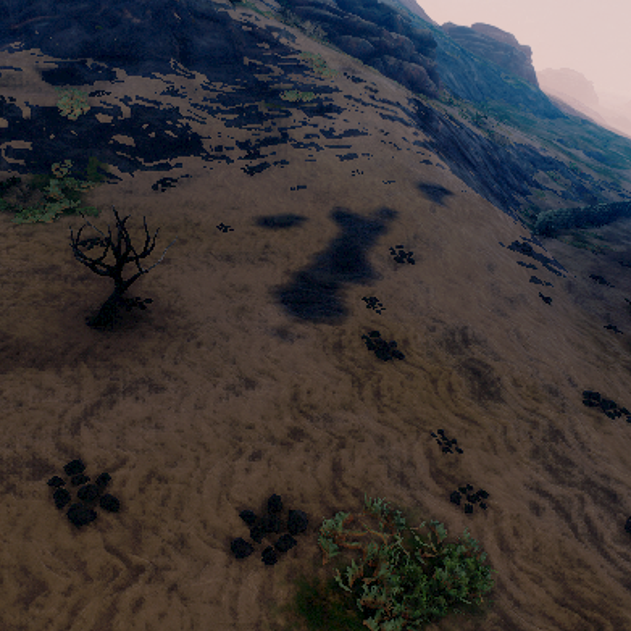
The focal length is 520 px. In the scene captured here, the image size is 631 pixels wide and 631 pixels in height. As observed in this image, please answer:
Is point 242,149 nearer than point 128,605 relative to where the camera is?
No

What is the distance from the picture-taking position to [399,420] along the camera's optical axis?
25.1 feet

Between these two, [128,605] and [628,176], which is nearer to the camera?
[128,605]

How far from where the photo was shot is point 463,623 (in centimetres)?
497

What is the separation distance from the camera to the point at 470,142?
27.8 metres

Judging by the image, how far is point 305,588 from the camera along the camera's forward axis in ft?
15.9

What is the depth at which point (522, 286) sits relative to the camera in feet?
44.2

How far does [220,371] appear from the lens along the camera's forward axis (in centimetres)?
771

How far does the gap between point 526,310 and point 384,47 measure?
25.1m

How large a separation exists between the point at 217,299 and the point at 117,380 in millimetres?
3272

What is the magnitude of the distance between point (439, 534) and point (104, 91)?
17.2m

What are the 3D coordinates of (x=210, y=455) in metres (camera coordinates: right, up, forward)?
(-1.27, -1.66, 6.09)

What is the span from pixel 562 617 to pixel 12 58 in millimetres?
22006

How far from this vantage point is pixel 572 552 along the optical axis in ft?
20.2

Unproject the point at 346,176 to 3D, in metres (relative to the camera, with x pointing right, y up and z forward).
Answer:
(0.88, 4.32, 16.03)

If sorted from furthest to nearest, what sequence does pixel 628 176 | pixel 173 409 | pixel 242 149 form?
pixel 628 176
pixel 242 149
pixel 173 409

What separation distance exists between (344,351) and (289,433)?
2.65 meters

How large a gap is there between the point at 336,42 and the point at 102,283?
26.1m

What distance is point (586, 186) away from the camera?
38464 mm

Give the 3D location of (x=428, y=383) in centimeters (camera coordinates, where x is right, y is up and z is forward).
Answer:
(182, -111, 881)

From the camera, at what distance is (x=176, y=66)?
1948 cm

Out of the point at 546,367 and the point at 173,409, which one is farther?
the point at 546,367

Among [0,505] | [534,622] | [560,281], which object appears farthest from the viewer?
[560,281]
